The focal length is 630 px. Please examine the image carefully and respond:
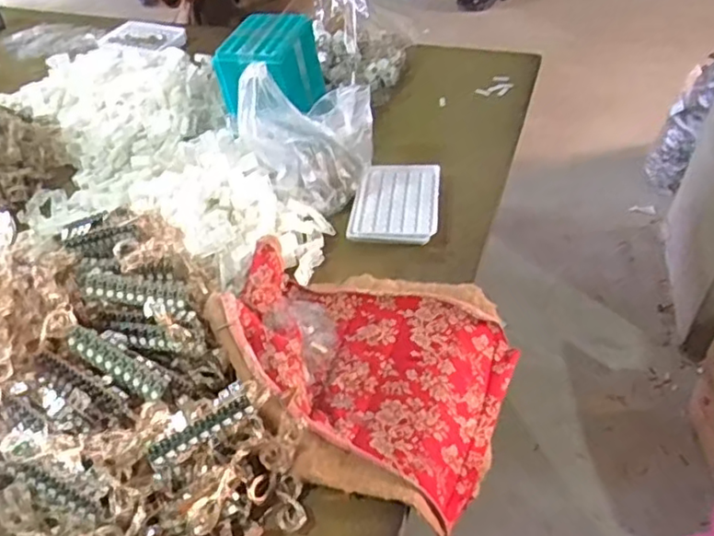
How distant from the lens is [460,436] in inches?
21.88

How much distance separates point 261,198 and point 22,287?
0.275 meters

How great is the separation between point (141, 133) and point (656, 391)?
1.158 meters

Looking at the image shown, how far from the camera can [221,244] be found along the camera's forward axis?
0.691m

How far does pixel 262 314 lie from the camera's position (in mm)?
606

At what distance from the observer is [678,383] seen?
4.508ft

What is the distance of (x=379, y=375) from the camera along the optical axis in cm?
58.5

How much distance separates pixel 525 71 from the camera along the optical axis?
100.3cm

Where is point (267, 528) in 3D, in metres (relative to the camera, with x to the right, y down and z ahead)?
(-0.070, 0.202, 0.492)

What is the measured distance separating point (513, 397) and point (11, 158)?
40.14 inches

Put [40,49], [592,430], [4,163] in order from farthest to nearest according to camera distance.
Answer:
[592,430] → [40,49] → [4,163]

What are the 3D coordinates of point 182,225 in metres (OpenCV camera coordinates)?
(-0.189, -0.046, 0.686)

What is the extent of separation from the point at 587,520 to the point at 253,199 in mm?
903

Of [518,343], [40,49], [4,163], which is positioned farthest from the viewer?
[518,343]

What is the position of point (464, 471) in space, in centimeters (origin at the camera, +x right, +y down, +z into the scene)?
(9.3, 17.7, 54.9)

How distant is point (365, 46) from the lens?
1017 millimetres

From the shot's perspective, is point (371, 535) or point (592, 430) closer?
point (371, 535)

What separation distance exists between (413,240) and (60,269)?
374mm

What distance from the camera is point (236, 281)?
2.171ft

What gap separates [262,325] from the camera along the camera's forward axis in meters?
0.583

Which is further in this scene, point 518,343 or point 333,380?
point 518,343

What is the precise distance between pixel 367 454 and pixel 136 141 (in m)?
0.591

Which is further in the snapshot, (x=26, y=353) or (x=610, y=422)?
(x=610, y=422)
